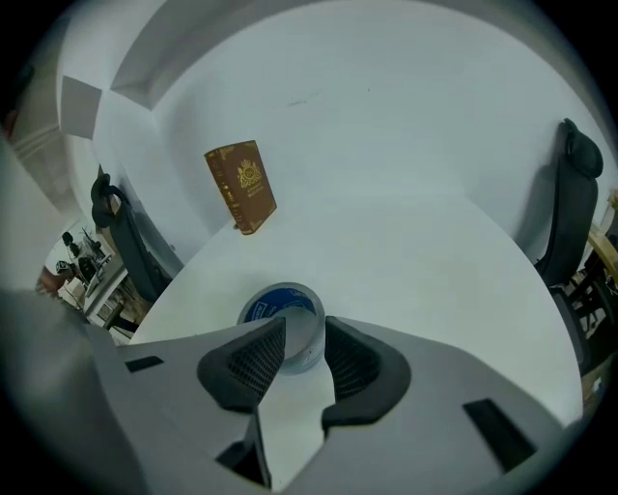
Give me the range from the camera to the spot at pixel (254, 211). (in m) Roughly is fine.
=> Roughly 0.37 m.
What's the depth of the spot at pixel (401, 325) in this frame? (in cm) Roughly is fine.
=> Roughly 15 cm.
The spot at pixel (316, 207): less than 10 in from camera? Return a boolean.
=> False
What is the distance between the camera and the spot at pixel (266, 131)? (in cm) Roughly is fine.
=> Roughly 33 cm.
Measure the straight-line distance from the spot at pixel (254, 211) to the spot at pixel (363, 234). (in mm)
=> Roughly 276 mm.
